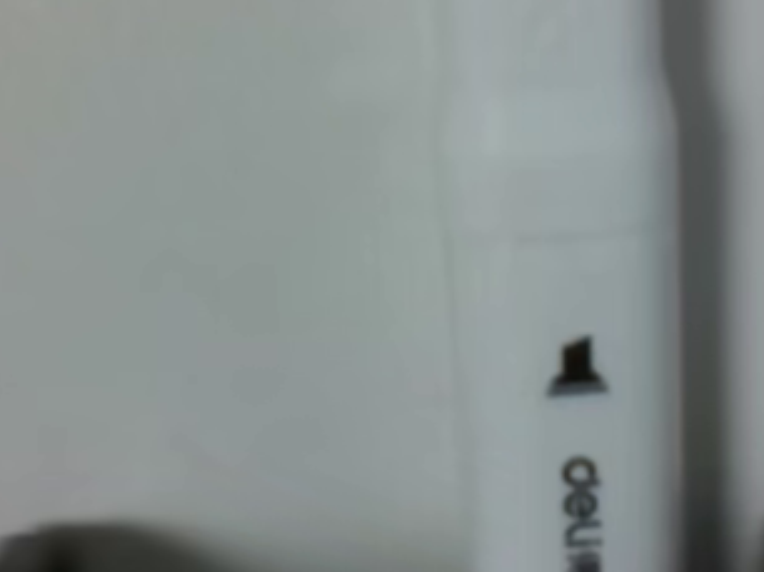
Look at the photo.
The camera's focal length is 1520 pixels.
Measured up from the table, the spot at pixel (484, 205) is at 1.5 cm.
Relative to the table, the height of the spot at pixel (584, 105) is 1.6 cm.
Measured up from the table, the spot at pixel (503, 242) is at 1.6 cm.
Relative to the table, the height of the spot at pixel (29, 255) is 0.0 cm.
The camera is 10.7 cm above the table.
